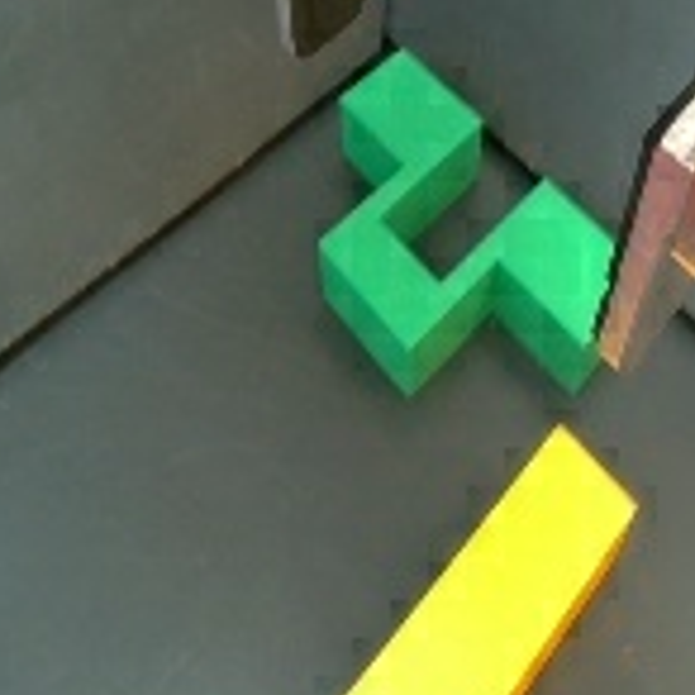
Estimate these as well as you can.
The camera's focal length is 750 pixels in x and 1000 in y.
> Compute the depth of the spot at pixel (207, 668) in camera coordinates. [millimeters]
292 mm
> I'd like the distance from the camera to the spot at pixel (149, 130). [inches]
14.5 in
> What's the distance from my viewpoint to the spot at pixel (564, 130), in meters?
0.365 m
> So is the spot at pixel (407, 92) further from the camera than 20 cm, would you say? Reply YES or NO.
YES
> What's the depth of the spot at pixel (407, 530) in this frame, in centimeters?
30.9 cm
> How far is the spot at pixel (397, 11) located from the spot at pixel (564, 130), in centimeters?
12.0 cm
